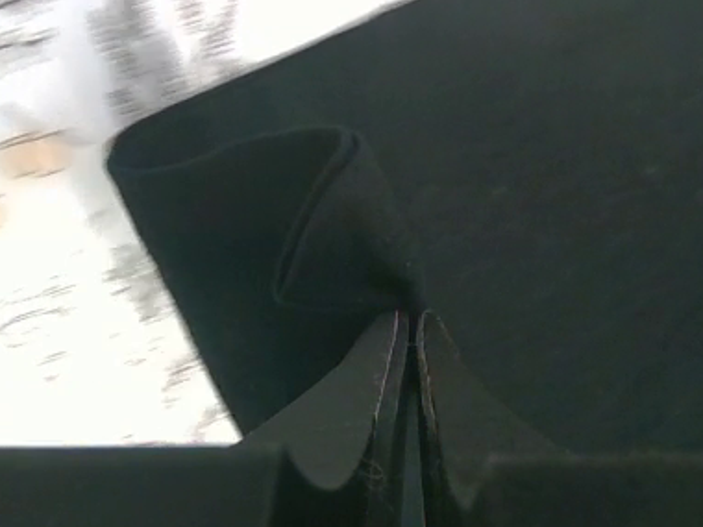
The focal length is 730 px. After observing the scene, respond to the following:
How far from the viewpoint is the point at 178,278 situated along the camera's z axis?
7.20 inches

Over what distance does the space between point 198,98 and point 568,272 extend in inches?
5.20

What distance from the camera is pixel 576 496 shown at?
0.03 meters

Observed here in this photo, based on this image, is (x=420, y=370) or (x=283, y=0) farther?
(x=283, y=0)

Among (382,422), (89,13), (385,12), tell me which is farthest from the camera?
(385,12)

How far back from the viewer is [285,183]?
17.2cm

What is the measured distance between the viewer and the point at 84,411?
0.20 m

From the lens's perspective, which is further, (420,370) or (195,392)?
(195,392)

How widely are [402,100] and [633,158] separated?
85 millimetres

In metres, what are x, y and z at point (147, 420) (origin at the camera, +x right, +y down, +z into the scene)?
(-0.057, 0.044, 0.211)

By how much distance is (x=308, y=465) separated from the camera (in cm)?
7.5

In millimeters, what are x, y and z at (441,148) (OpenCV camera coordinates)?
(26, -33, 207)

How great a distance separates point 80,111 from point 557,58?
0.13 meters

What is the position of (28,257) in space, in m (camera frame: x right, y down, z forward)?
(-0.078, -0.001, 0.182)

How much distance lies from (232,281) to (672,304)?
0.17 metres

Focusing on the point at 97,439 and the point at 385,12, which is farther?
the point at 97,439

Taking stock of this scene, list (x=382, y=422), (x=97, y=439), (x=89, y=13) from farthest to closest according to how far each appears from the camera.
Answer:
(x=97, y=439)
(x=89, y=13)
(x=382, y=422)

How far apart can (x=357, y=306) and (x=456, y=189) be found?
65mm

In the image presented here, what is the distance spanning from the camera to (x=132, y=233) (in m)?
0.19

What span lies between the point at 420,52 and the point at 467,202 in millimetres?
47

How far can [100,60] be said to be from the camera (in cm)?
17.0

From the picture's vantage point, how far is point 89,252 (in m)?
0.19

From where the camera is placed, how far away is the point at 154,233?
18.0 cm
